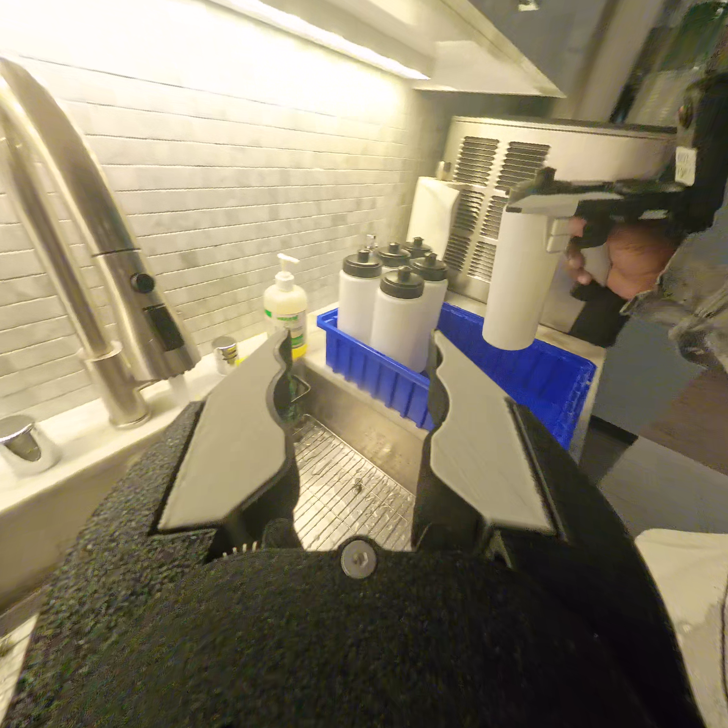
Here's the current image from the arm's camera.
**Question:** What's the camera depth reading for the surface at (x=565, y=535)?
A) 60 millimetres
B) 28 millimetres
**Answer:** A

**Question:** What's the camera depth reading for the surface at (x=473, y=169)?
A) 1175 millimetres
B) 552 millimetres
C) 805 millimetres
D) 378 millimetres
**Answer:** C

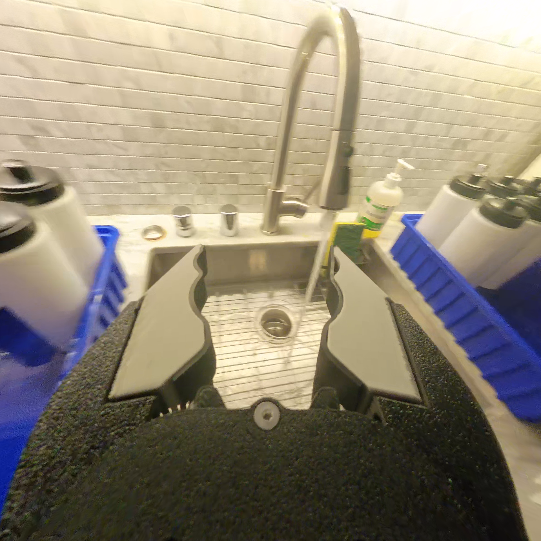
**Question:** What's the camera depth reading for the surface at (x=530, y=403)?
A) 610 millimetres
B) 333 millimetres
**Answer:** B

**Question:** What's the camera depth reading for the surface at (x=200, y=400)?
A) 29 millimetres
B) 59 millimetres
**Answer:** B

